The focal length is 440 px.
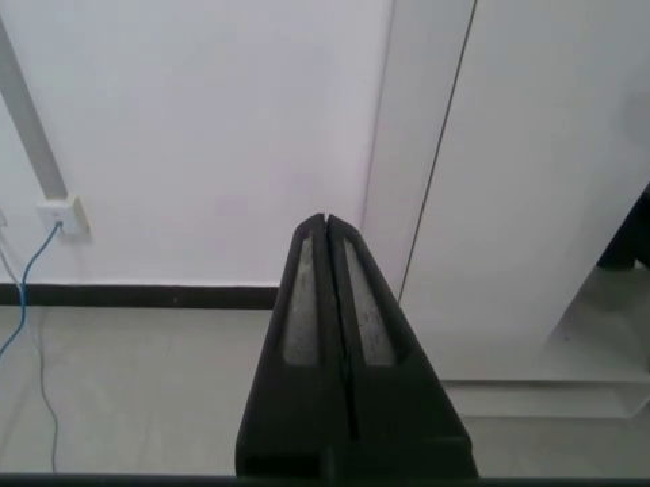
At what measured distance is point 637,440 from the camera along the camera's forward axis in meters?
0.801

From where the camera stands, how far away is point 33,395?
0.721 m

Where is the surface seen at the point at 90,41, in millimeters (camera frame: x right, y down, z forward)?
(-308, -266, 555)

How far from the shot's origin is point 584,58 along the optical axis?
377 mm

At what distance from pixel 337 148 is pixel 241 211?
19.3 centimetres

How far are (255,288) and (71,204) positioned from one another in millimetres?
353

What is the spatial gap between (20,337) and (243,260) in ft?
1.479

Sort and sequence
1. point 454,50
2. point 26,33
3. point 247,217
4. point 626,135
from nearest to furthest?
1. point 454,50
2. point 626,135
3. point 26,33
4. point 247,217

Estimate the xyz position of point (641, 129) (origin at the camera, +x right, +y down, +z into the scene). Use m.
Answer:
(0.287, -0.104, 0.426)

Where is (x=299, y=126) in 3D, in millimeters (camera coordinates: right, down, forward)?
(-39, -172, 650)

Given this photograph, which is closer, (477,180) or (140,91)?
(477,180)

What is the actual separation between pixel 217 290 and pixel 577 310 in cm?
64.4

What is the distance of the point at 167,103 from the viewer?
0.614 meters

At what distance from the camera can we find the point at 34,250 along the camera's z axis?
755 mm

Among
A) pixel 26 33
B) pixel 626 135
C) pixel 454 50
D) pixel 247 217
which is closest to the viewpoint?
pixel 454 50

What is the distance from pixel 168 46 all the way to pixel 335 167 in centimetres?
29.1

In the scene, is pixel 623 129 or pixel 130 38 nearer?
pixel 623 129

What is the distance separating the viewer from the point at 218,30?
563mm

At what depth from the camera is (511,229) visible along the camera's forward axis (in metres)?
0.492

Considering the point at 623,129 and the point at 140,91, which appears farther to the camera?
the point at 140,91

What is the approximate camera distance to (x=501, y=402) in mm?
804

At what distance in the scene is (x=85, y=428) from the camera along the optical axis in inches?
27.47

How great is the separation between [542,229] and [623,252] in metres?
0.216
